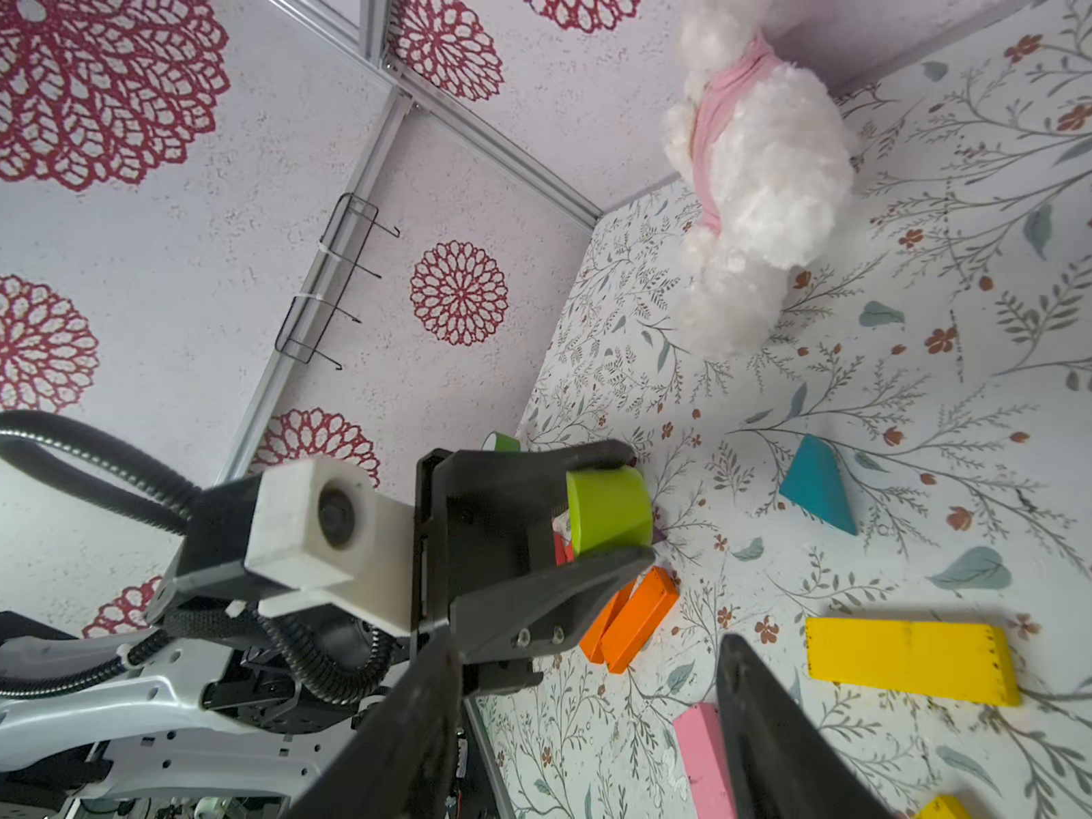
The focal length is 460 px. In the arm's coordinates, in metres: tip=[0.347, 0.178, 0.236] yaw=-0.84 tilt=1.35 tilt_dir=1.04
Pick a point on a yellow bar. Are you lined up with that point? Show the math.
Yellow bar: pixel (950, 661)
Going straight down, the gripper lands at: (1014, 758)
Error right in the picture ≈ -0.003 m
Error up in the picture ≈ 0.033 m
Picture right, in the arm's axes = (cos(yaw), sin(yaw)) = (cos(-0.84), sin(-0.84)) = (0.667, -0.745)
Picture up, in the arm's axes = (-sin(yaw), cos(yaw)) = (0.745, 0.667)
Move = error right * picture right + error up * picture up = -0.003 * (0.667, -0.745) + 0.033 * (0.745, 0.667) = (0.023, 0.024) m
New position = tip + move = (0.347, 0.178) + (0.023, 0.024) = (0.370, 0.202) m
Distance to move = sqrt(0.023^2 + 0.024^2) = 0.033 m
Lined up (within 0.02 m)? 0.033 >= 0.02, so no
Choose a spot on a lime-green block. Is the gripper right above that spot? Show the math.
Lime-green block: pixel (609, 499)
Going straight down, the gripper lands at: (1014, 758)
Error right in the picture ≈ -0.035 m
Error up in the picture ≈ 0.065 m
Picture right, in the arm's axes = (cos(yaw), sin(yaw)) = (cos(-0.84), sin(-0.84)) = (0.667, -0.745)
Picture up, in the arm's axes = (-sin(yaw), cos(yaw)) = (0.745, 0.667)
Move = error right * picture right + error up * picture up = -0.035 * (0.667, -0.745) + 0.065 * (0.745, 0.667) = (0.025, 0.069) m
New position = tip + move = (0.347, 0.178) + (0.025, 0.069) = (0.372, 0.247) m
Distance to move = sqrt(0.025^2 + 0.069^2) = 0.073 m
Lined up (within 0.02 m)? 0.073 >= 0.02, so no
